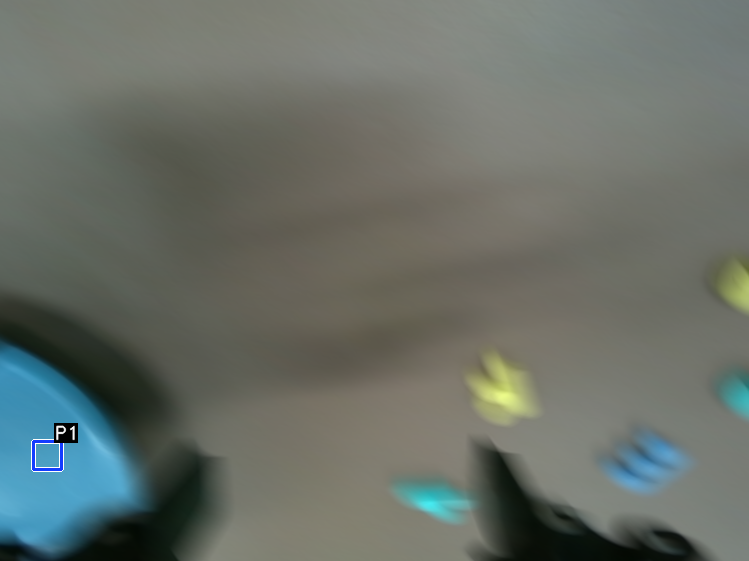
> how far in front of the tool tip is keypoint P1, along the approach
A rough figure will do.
0.08 m
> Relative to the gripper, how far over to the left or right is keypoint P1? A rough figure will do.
Left 0.17 m
